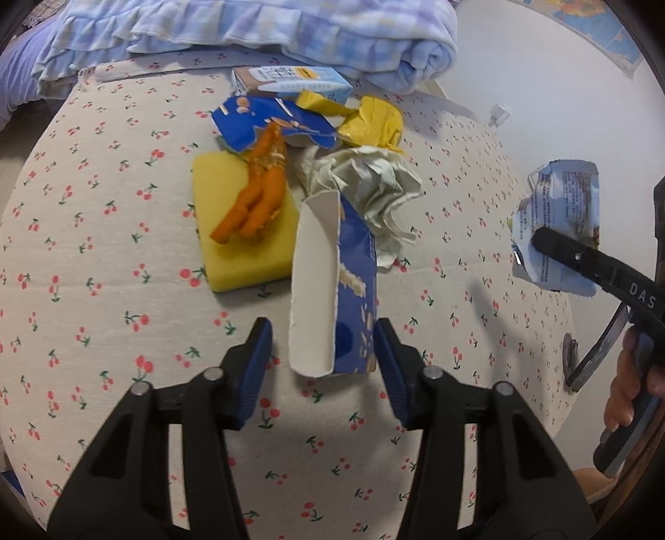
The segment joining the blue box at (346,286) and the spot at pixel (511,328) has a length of 0.23 m.
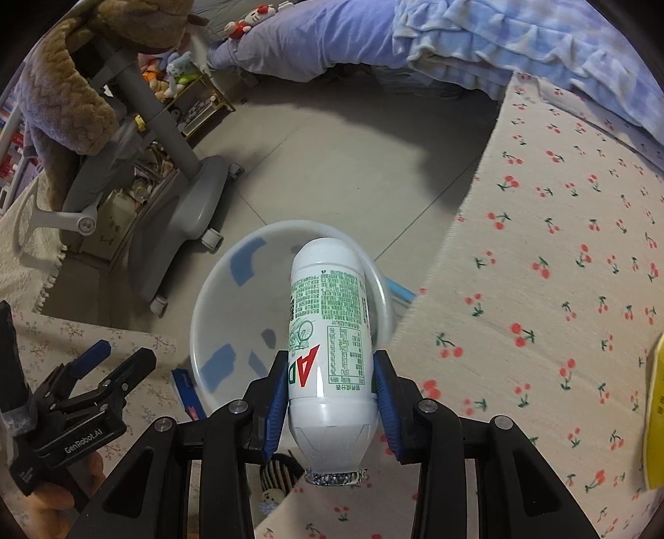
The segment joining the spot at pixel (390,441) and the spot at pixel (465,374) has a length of 0.08 m.
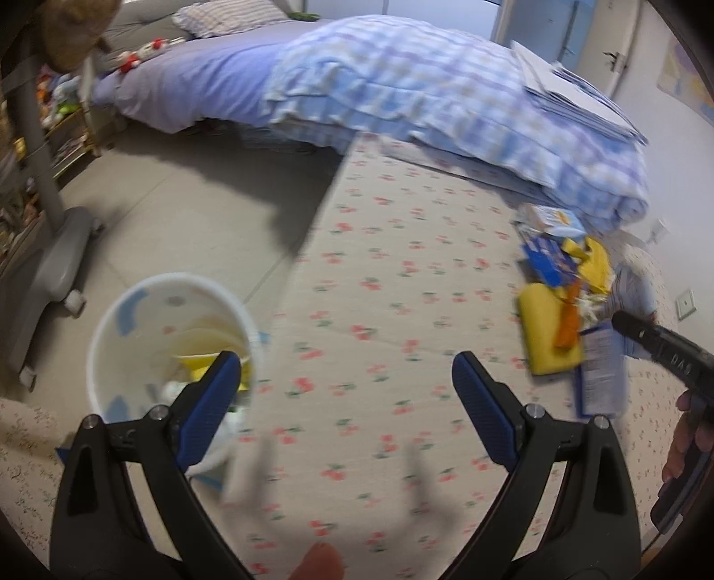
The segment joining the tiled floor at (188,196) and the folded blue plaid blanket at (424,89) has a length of 0.72 m.
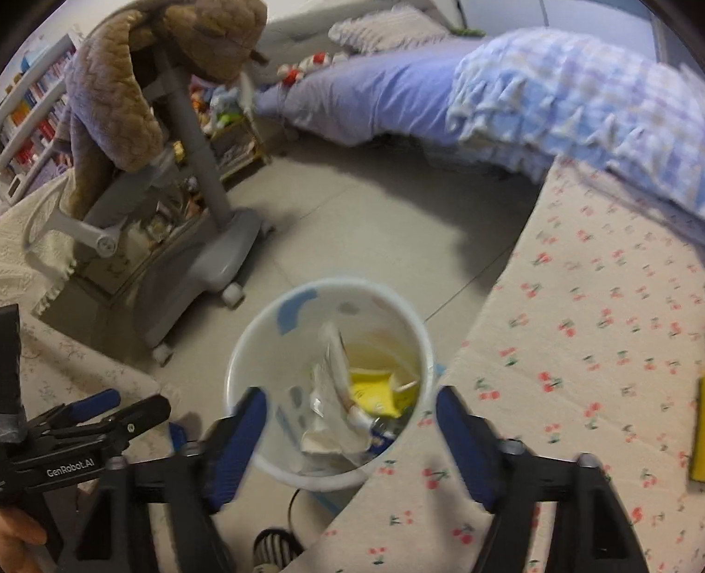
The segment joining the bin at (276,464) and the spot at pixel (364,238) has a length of 0.65 m.
